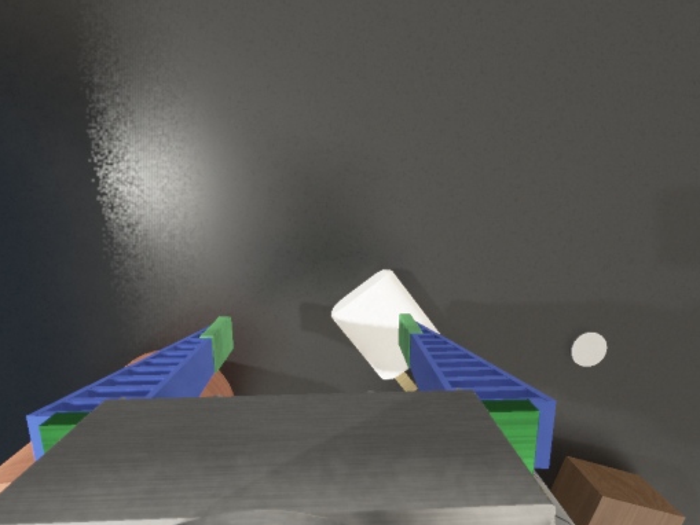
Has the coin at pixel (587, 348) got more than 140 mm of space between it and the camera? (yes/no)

Yes.

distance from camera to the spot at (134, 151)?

180 mm.

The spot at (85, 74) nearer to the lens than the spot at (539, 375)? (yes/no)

Yes.

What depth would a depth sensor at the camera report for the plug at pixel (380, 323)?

179 mm.

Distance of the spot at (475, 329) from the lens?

204 mm.

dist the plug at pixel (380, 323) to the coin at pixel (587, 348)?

128 mm.

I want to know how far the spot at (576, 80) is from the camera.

182 mm.

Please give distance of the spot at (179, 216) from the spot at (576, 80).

217 mm.

